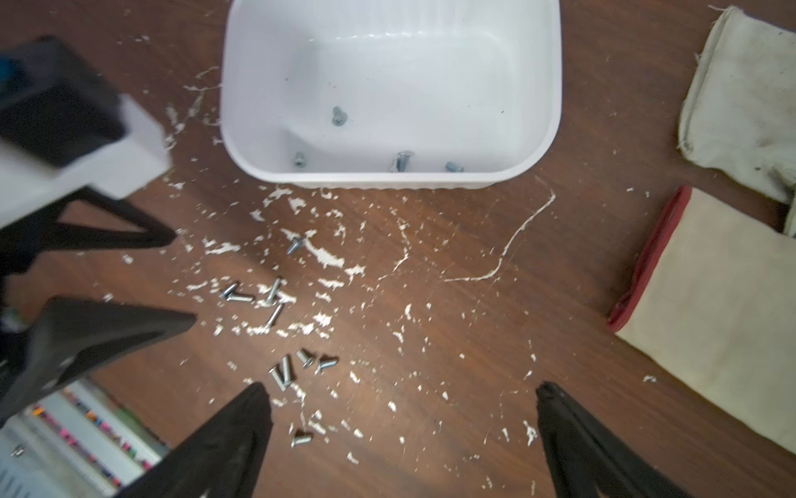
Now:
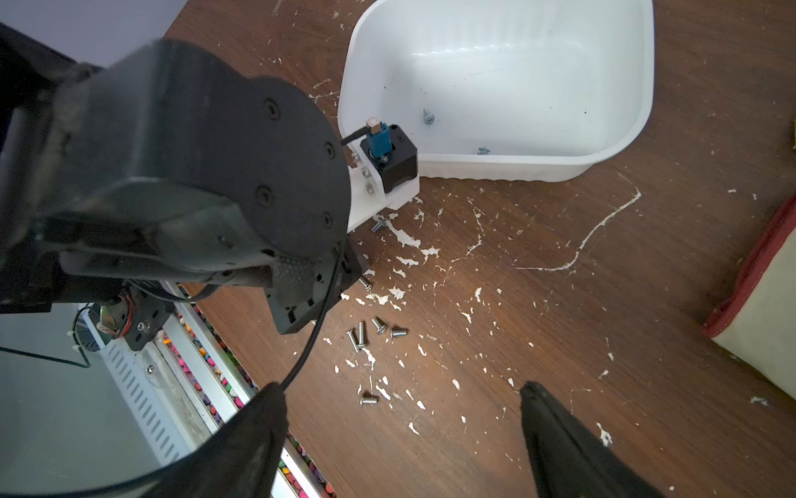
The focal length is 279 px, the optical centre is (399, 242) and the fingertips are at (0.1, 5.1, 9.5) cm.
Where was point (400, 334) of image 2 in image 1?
[330, 364]
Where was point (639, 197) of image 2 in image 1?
[553, 199]
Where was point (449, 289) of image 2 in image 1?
[378, 309]
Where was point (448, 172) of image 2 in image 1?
[365, 185]
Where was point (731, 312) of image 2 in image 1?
[630, 307]
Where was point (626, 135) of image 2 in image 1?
[540, 144]
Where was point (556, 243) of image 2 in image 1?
[481, 251]
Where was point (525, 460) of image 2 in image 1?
[464, 466]
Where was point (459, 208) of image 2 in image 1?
[382, 220]
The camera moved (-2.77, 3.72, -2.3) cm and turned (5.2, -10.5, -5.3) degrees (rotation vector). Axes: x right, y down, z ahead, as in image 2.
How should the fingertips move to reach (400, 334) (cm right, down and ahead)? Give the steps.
In image 1: (330, 364)
Lens distortion: small
Without the rotation = (330, 364) rotated by (-5.2, 10.5, 5.3) degrees = (368, 386)
Shift in y = 386 − 334 = 52 px
Pixels from centre = 386 − 242 = 144 px
Depth = (focal length × move down − pixels from centre × move ahead) / shift = (279 × 3.72 − 144 × (-2.3)) / 52 = (1037.88 − (-331.2)) / 52 = 1369.08 / 52 = 26.3 cm
Right of the camera ≈ 0.1 cm
Down from the camera ≈ 8.2 cm
Offset = (right, down, depth) − fingertips = (0.1, 8.2, 26.3) − (0.1, 5.1, 9.5) = (0.0, 3.1, 16.8) cm
Is that point where the fingertips would close? no
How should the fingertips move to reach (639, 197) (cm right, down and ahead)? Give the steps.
In image 1: (553, 199)
Lens distortion: small
Without the rotation = (553, 199) rotated by (-5.2, 10.5, 5.3) degrees = (629, 239)
Shift in y = 239 − 197 = 42 px
Pixels from centre = 239 − 242 = -3 px
Depth = (focal length × move down − pixels from centre × move ahead) / shift = (279 × 3.72 − (-3) × (-2.3)) / 42 = (1037.88 − 6.9) / 42 = 1030.98 / 42 = 24.5 cm
Right of the camera ≈ 21.0 cm
Down from the camera ≈ -3.6 cm
Offset = (right, down, depth) − fingertips = (21.0, -3.6, 24.5) − (0.1, 5.1, 9.5) = (20.9, -8.7, 15.0) cm
Is that point where the fingertips would close? no
